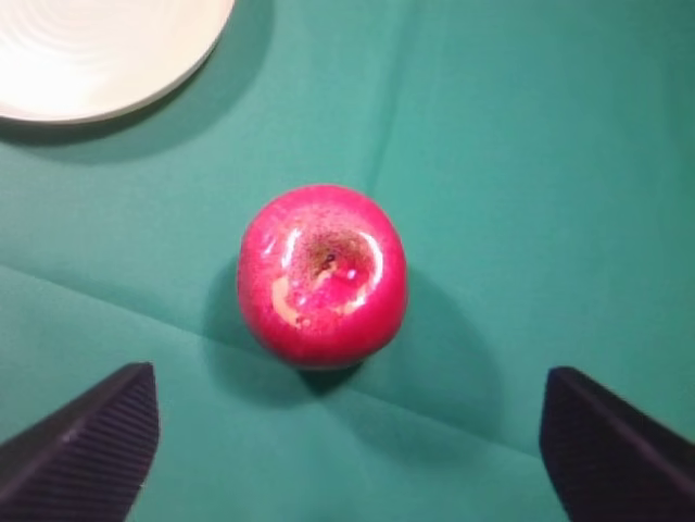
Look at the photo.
What's the depth to the spot at (x=167, y=206)?
Options: 48.5 cm | 28.3 cm | 83.0 cm
Answer: 28.3 cm
What's the depth of the spot at (x=669, y=22) in this frame?
Options: 15.4 cm | 32.3 cm
Answer: 32.3 cm
Between the spot at (x=186, y=202) and the spot at (x=669, y=22), what's the distance?
Options: 20.5 cm | 30.2 cm
Answer: 30.2 cm
Find the depth of the spot at (x=186, y=202).
Options: 45.3 cm | 28.4 cm
Answer: 28.4 cm
Checking: how far is the spot at (x=591, y=204) from my camera right now?
Options: 29.3 cm | 48.0 cm | 129.1 cm | 78.7 cm
Answer: 29.3 cm
How far is the spot at (x=255, y=50) from me, looking through this camera?
Options: 30.7 cm | 16.7 cm
Answer: 30.7 cm
Estimate how far from the lens the spot at (x=48, y=452) is.
Options: 16.5 cm | 8.1 cm | 11.6 cm | 23.5 cm
Answer: 8.1 cm
